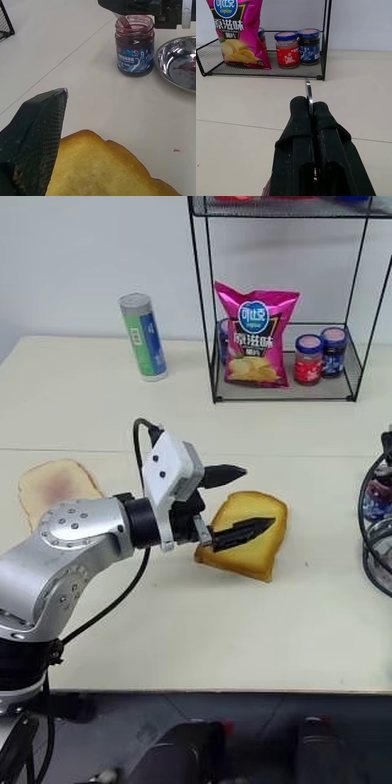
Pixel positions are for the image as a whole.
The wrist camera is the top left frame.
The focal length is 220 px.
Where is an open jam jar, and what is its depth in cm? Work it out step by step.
Location: (135, 45)
Endpoints: (116, 45), (154, 45)
Apparent span = 154 - 116 = 38 px
Real span ≈ 5.4 cm
Distance from the camera = focal length · real span / apparent span = 220 · 5.4 / 38 = 31.3 cm
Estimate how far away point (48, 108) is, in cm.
7.8
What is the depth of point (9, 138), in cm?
6.1
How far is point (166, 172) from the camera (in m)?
0.22
